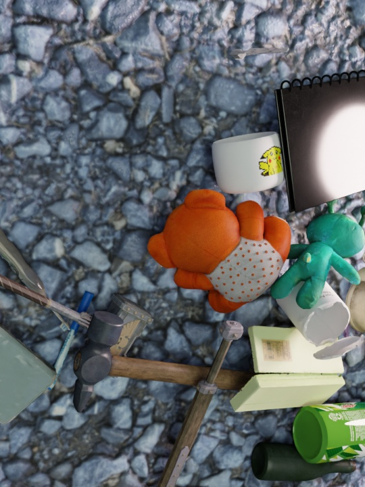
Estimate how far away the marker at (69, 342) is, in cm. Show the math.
Edge pixels: (90, 291), (48, 387)
True span across the line of sight: about 14.0 cm
Span in pixels = sqrt((90 - 48)^2 + (387 - 291)^2) = 105 px
Focal length: about 620 px
Depth = focal length * true span / span in pixels = 620 * 14.0 / 105 = 82.7 cm
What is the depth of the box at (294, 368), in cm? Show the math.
Edge pixels: (244, 385), (344, 384)
True span across the line of sight: about 14.5 cm
Span in pixels = sqrt((344 - 244)^2 + (385 - 384)^2) = 100 px
Depth = focal length * true span / span in pixels = 620 * 14.5 / 100 = 89.9 cm
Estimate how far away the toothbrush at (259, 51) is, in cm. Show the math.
Edge pixels: (230, 54), (287, 51)
True span across the line of sight: about 7.0 cm
Span in pixels = sqrt((287 - 230)^2 + (54 - 51)^2) = 57 px
Depth = focal length * true span / span in pixels = 620 * 7.0 / 57 = 76.1 cm
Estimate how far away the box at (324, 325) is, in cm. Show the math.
Edge pixels: (298, 283), (345, 353)
True span across the line of sight: about 11.9 cm
Span in pixels = sqrt((345 - 298)^2 + (353 - 283)^2) = 84 px
Depth = focal length * true span / span in pixels = 620 * 11.9 / 84 = 87.8 cm
